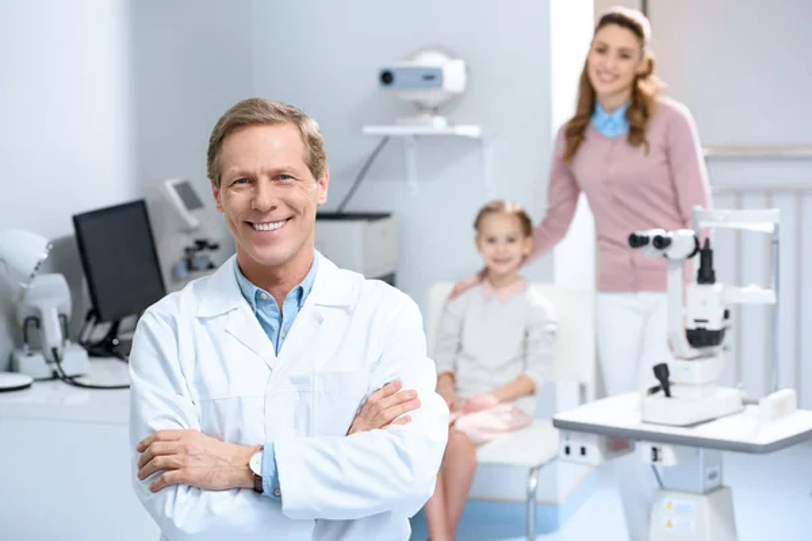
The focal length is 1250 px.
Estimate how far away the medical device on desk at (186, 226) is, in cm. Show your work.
Edges: (171, 178), (186, 282)
Real span ≈ 30.7 cm
Span in the image = √((186 − 171)² + (282 − 178)²) = 105 px
Depth = focal length × real span ÷ span in the image = 1250 × 30.7 ÷ 105 = 365.5 cm
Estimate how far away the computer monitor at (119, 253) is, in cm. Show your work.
Edges: (108, 206), (133, 315)
Real span ≈ 29.7 cm
Span in the image = √((133 − 108)² + (315 − 206)²) = 112 px
Depth = focal length × real span ÷ span in the image = 1250 × 29.7 ÷ 112 = 331.5 cm
